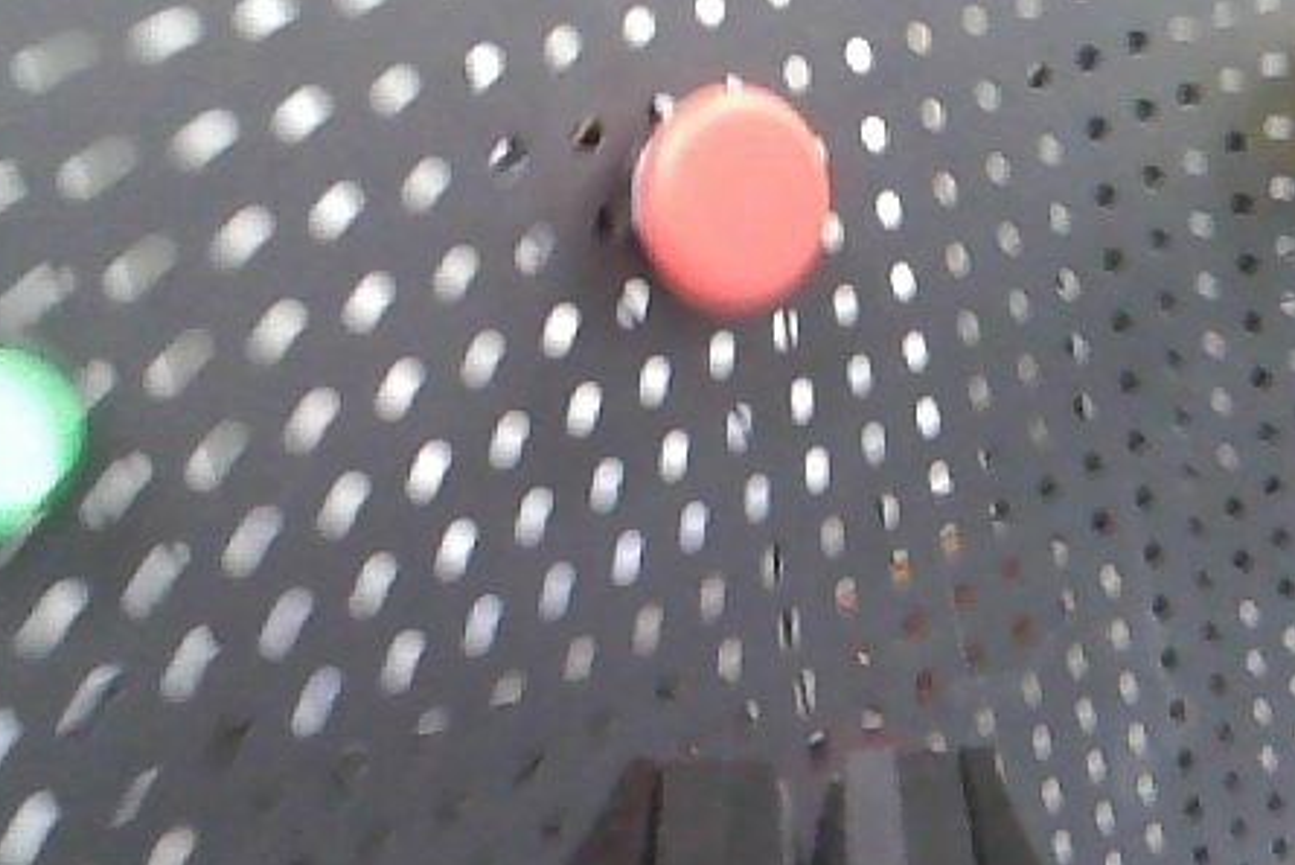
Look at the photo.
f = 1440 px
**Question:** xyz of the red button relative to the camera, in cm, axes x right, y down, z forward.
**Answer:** (-1.3, -5.1, 25.1)

